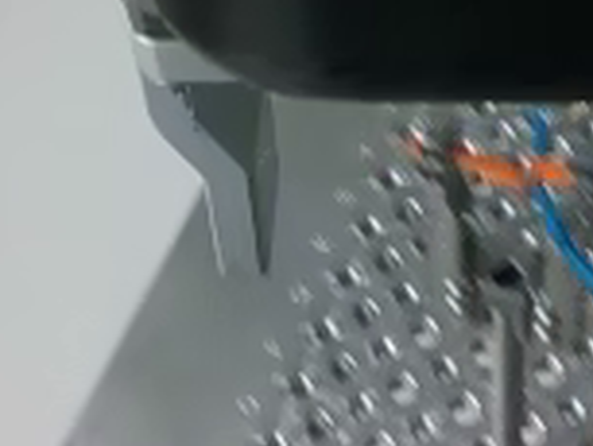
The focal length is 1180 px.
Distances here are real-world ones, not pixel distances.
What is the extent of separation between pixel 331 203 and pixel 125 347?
8.3 cm

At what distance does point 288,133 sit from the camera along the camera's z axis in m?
0.423

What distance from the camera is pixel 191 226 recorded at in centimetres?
40.5

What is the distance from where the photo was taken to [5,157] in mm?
444

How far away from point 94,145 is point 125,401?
10.8 cm

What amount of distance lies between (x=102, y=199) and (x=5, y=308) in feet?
0.163

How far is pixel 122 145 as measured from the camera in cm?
43.8

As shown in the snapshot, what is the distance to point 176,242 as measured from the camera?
1.321 ft

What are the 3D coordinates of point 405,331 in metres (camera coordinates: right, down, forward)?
(0.034, 0.034, 0.373)

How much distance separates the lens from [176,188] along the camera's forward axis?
0.423 meters

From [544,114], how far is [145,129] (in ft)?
0.481

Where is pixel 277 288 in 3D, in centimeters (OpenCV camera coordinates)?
(-0.6, 2.2, 38.9)

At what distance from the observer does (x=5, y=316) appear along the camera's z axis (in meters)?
0.408

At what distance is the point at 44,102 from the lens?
455 mm

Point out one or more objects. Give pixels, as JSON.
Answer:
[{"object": "orange clip", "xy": [505, 164]}]
